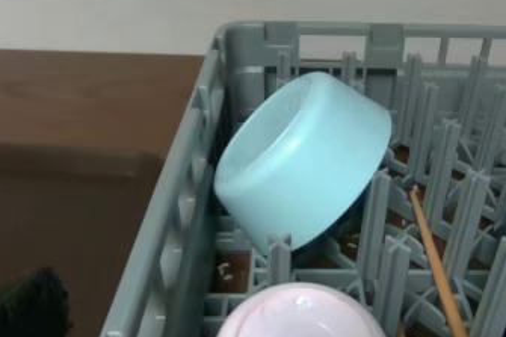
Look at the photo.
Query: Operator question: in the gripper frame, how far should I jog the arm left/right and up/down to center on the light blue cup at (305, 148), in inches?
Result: right: 0.2 inches, down: 1.7 inches
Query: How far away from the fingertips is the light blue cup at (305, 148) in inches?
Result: 6.2 inches
